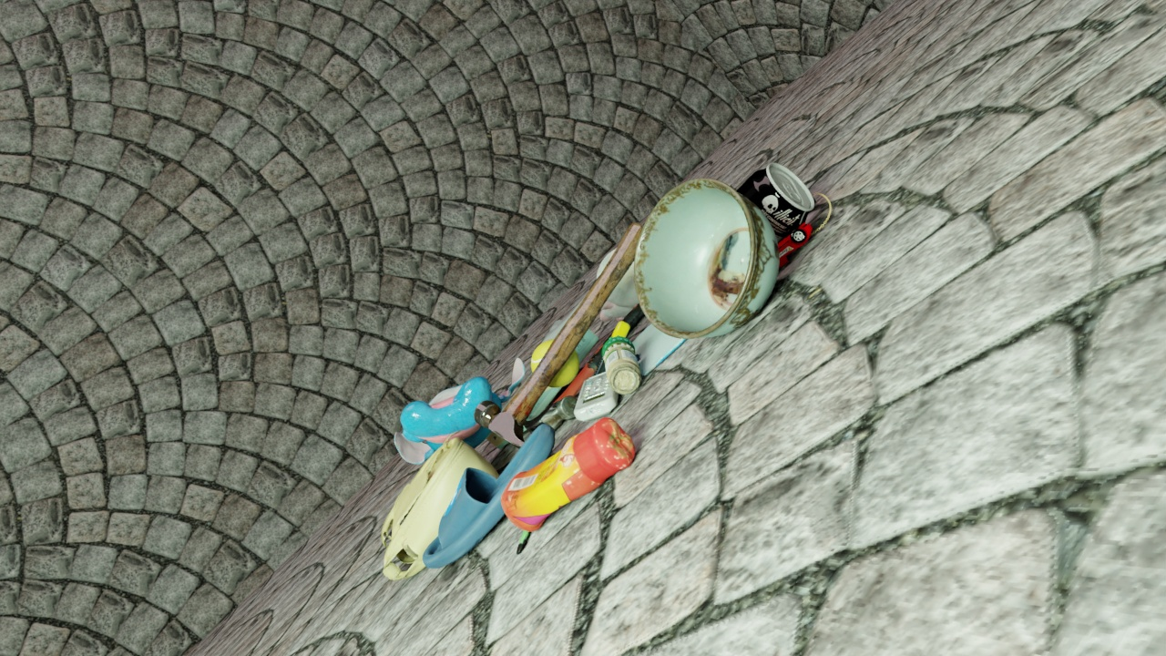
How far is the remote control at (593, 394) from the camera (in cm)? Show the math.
Edge pixels: (575, 418), (617, 393)
Physical span across the view ≈ 5.8 cm
Span in pixels = √((617 - 575)² + (418 - 393)²) = 49 px
Focal length ≈ 840 px
Distance = focal length × physical span / span in pixels = 840 × 5.8 / 49 = 99.4 cm
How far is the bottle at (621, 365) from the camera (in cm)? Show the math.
Edge pixels: (613, 336), (628, 394)
Physical span across the view ≈ 7.1 cm
Span in pixels = √((628 - 613)² + (394 - 336)²) = 60 px
Distance = focal length × physical span / span in pixels = 840 × 7.1 / 60 = 99.4 cm
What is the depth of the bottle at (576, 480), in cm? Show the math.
Edge pixels: (505, 516), (627, 433)
Physical span across the view ≈ 13.3 cm
Span in pixels = √((627 - 505)² + (516 - 433)²) = 148 px
Distance = focal length × physical span / span in pixels = 840 × 13.3 / 148 = 75.5 cm
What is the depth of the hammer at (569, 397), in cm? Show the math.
Edge pixels: (639, 305), (525, 431)
Physical span across the view ≈ 24.9 cm
Span in pixels = √((639 - 525)² + (431 - 305)²) = 170 px
Distance = focal length × physical span / span in pixels = 840 × 24.9 / 170 = 123.0 cm
